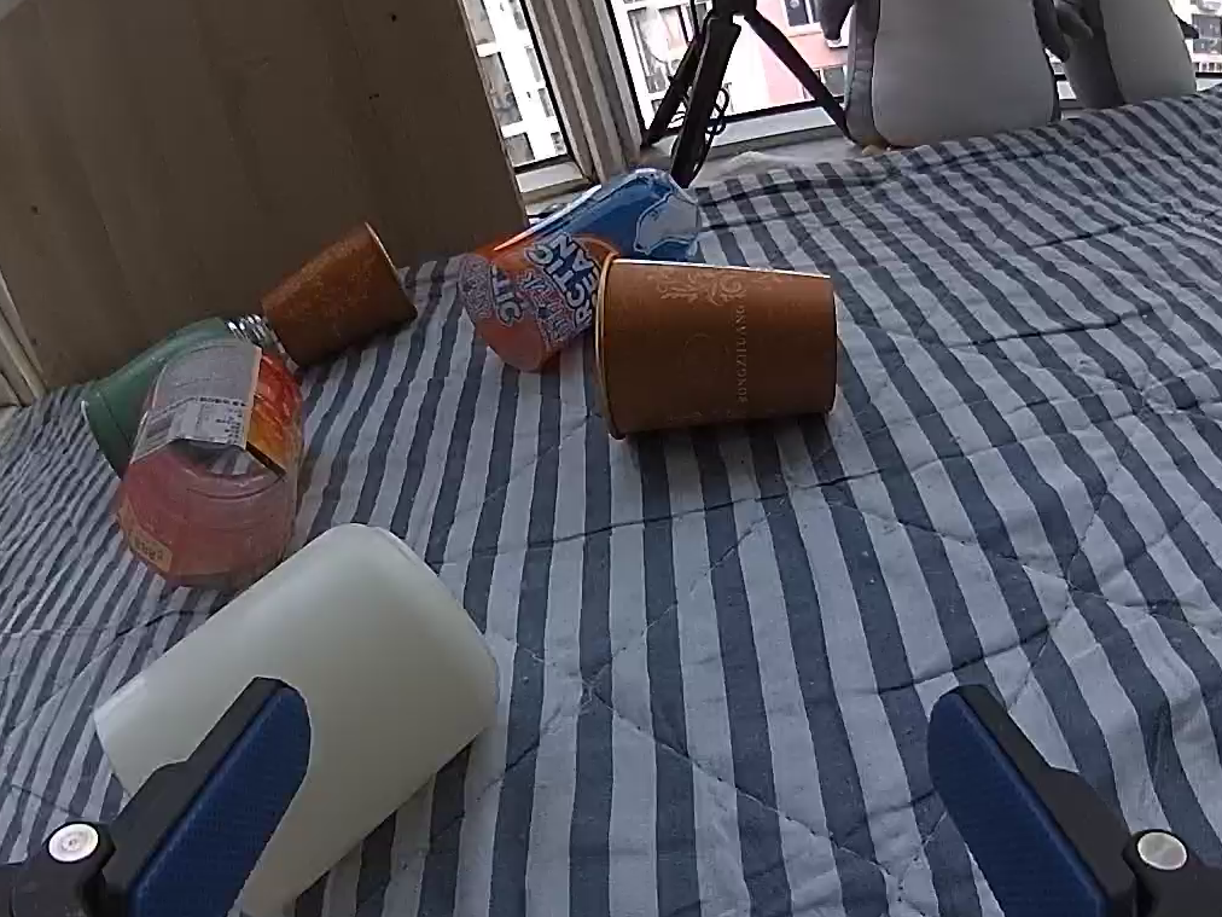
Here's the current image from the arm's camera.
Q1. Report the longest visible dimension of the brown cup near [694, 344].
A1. 0.087 m.

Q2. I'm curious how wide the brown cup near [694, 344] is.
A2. 0.059 m.

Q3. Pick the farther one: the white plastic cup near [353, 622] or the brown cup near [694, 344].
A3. The brown cup.

